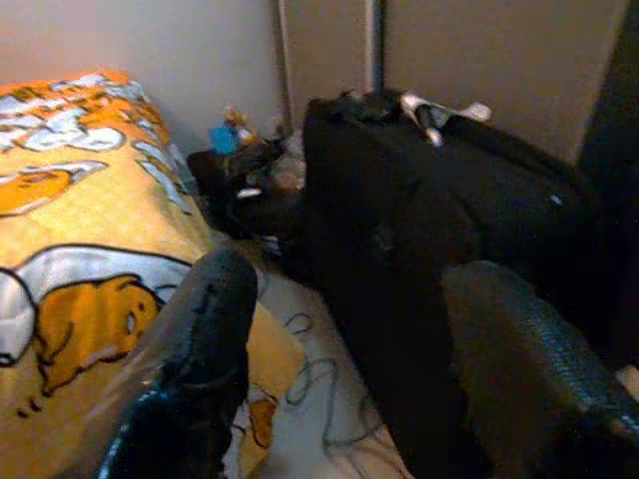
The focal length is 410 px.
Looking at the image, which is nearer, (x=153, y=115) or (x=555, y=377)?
(x=555, y=377)

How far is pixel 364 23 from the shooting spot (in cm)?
106.9

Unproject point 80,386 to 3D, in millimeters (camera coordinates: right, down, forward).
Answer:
(-291, 182, 492)

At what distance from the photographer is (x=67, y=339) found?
0.474 m

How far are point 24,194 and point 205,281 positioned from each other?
632mm

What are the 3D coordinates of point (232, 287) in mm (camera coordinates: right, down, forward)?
(-17, 10, 80)

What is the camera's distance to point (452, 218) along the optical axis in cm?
49.5

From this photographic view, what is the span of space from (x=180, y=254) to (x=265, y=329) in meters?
0.179

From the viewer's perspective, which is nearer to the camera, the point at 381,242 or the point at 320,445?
the point at 381,242

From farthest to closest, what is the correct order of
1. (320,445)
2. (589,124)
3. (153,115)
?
1. (153,115)
2. (320,445)
3. (589,124)

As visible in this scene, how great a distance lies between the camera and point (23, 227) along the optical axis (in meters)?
0.503

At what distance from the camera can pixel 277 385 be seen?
2.301 ft

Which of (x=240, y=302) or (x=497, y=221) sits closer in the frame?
(x=240, y=302)

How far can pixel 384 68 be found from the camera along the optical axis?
3.559 feet

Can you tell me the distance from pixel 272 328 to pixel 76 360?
0.263 meters

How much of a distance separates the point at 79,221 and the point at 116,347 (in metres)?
0.167

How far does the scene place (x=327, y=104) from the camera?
84.5cm

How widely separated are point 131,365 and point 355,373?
97.3cm

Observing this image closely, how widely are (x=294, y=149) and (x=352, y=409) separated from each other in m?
0.790

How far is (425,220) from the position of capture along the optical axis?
539mm

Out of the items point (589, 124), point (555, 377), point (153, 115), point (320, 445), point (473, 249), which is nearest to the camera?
point (555, 377)

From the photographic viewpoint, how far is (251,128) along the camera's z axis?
63.76 inches

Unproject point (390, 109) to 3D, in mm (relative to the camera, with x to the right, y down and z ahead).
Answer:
(136, -246, 787)
